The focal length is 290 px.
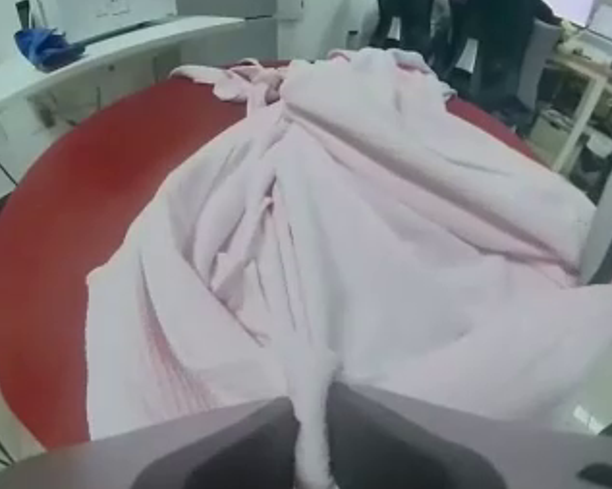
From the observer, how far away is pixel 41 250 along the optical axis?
0.181 metres

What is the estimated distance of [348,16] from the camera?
6.143 feet

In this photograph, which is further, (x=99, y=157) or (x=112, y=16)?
(x=112, y=16)

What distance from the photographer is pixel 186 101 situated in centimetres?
35.0

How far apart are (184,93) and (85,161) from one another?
0.175 metres

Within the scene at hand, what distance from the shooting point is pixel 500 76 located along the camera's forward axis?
3.568ft

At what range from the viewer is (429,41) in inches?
65.59

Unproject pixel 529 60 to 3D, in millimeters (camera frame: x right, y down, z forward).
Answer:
(994, -824, 979)

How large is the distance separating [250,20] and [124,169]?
126.8 cm

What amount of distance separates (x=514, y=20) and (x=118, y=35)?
144.1 cm

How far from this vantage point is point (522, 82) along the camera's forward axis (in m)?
1.053

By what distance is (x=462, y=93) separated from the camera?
1247mm

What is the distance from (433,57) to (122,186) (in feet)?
6.261

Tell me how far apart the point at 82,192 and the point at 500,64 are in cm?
157.0

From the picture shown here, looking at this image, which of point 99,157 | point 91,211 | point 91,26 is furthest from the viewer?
point 91,26

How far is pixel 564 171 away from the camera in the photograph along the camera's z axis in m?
1.528

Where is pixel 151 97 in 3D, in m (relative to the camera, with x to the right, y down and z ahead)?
(-0.219, -0.209, 0.361)

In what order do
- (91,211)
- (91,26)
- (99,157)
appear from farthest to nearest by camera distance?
(91,26) → (99,157) → (91,211)

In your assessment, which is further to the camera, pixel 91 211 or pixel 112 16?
pixel 112 16

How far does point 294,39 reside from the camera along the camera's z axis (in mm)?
1682

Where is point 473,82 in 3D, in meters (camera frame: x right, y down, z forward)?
(0.786, -0.767, 1.155)

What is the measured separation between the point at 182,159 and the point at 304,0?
1.944m
